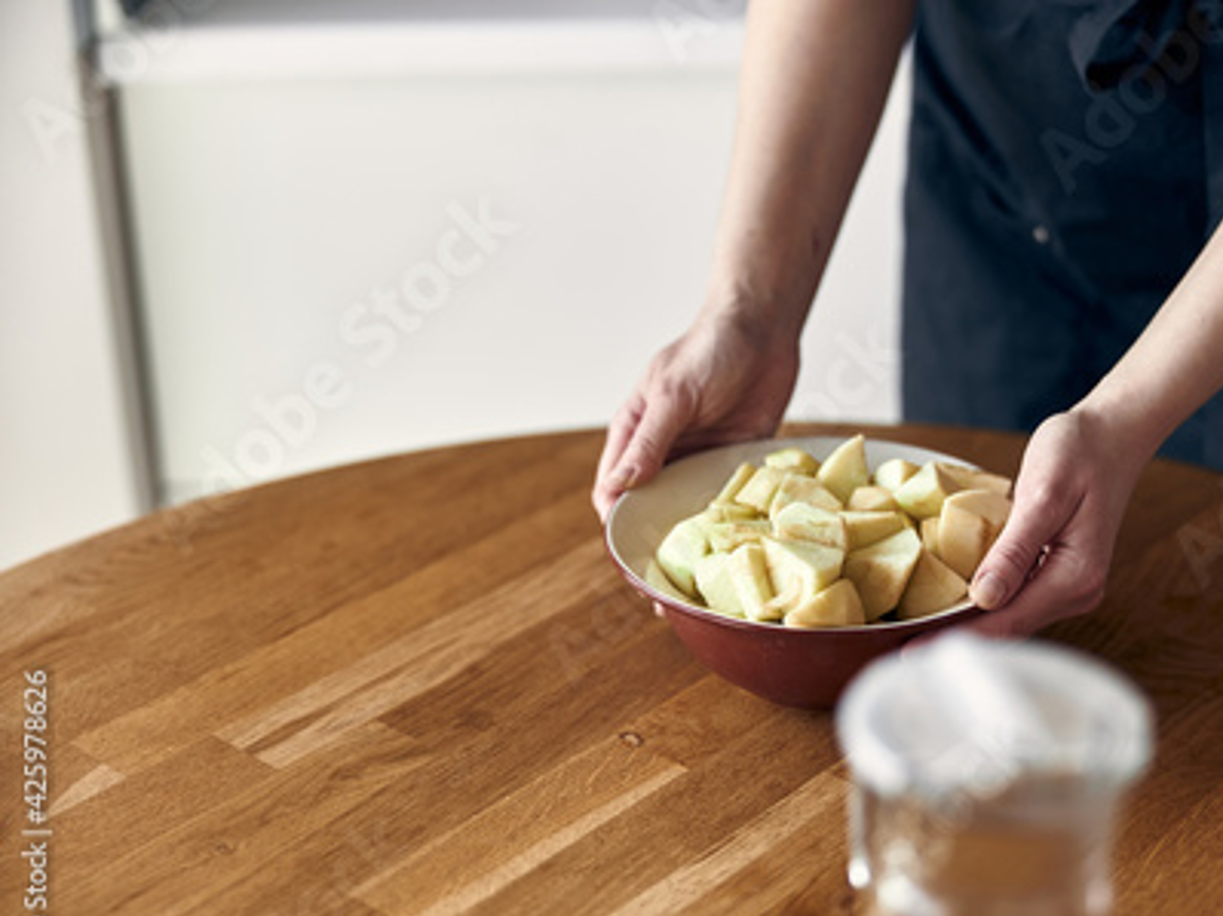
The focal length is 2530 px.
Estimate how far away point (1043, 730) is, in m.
0.917
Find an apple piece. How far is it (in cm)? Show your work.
Location: (884, 571)
Edges: (862, 608), (911, 528)
Apparent size = sqrt((911 - 862)**2 + (608 - 528)**2) = 94 px
Actual size ~ 5.1 cm
Distance from the camera = focal length * actual size / apparent size = 2530 * 5.1 / 94 = 137.3 cm
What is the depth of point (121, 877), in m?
1.296
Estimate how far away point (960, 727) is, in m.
0.921
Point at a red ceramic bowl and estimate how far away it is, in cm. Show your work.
Location: (743, 638)
Edges: (639, 488), (862, 666)
Apparent size = sqrt((862 - 639)**2 + (666 - 488)**2) = 285 px
Actual size ~ 15.7 cm
Distance from the camera = focal length * actual size / apparent size = 2530 * 15.7 / 285 = 139.4 cm
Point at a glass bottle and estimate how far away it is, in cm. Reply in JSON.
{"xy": [985, 831], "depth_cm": 94.7}
